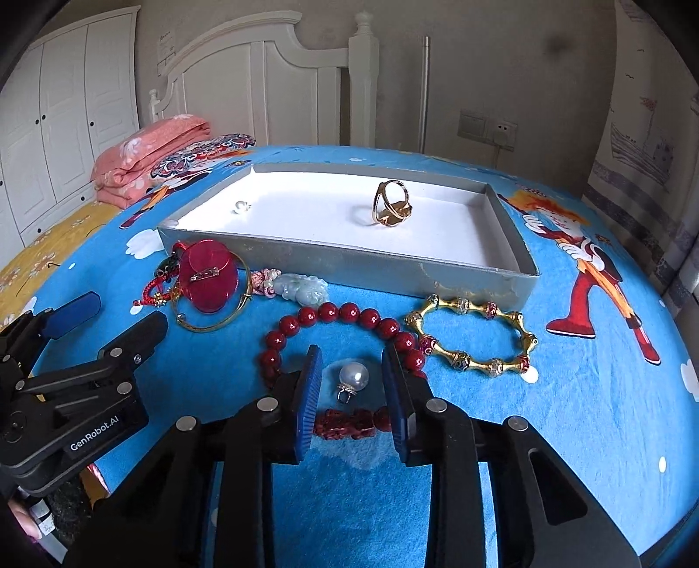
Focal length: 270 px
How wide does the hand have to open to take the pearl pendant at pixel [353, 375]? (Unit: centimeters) 1.3 cm
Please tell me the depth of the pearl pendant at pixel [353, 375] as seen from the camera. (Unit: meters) 0.117 m
